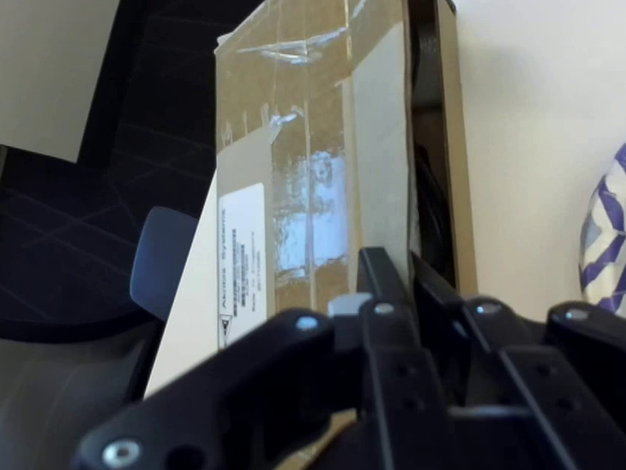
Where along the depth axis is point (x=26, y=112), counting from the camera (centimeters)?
Roughly 134.9cm
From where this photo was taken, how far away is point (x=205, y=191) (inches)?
Roughly 56.1in
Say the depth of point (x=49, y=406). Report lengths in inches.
Roughly 25.7in
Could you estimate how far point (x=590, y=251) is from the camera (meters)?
Roughly 0.214m
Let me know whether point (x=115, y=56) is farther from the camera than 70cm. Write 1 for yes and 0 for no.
1
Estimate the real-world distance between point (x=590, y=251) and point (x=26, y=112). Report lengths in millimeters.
Roughly 1434mm
